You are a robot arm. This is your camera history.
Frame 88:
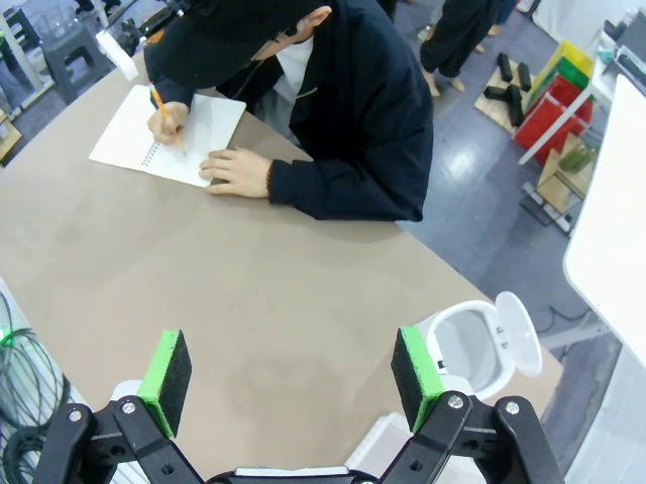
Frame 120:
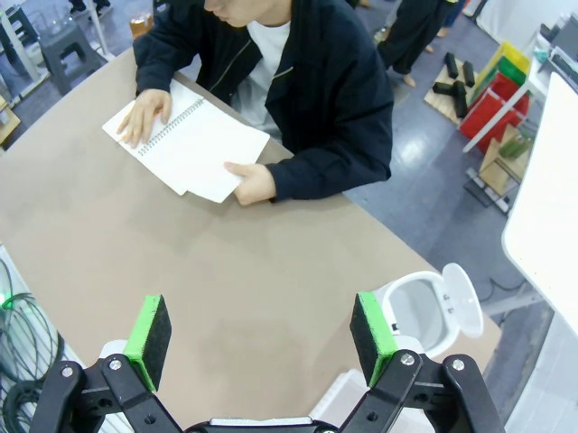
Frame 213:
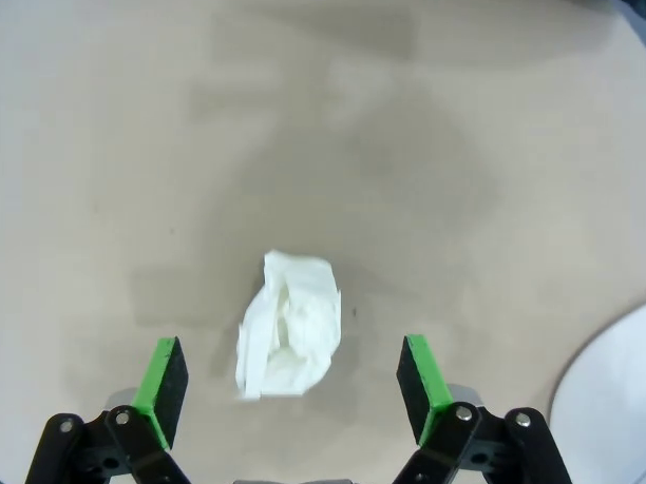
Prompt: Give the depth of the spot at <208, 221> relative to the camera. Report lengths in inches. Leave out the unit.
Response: 6.1

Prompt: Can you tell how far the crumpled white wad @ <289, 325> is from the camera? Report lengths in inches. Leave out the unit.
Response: 6.0

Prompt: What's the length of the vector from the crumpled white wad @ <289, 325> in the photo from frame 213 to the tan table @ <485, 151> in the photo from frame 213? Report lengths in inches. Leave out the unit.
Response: 4.3

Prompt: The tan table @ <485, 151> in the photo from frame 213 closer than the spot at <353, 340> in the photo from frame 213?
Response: Yes

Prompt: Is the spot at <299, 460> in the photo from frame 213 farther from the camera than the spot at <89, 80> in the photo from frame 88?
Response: No

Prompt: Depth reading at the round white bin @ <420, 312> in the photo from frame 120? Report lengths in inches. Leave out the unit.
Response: 21.6

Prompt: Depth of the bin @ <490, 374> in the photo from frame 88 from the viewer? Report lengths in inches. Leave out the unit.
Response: 19.5

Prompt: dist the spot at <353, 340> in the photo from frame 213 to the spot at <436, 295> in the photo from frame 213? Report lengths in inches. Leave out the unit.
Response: 1.8

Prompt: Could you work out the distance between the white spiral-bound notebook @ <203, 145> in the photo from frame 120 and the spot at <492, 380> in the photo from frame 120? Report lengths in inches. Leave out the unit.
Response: 70.6

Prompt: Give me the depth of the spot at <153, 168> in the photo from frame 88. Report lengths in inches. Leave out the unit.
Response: 25.0

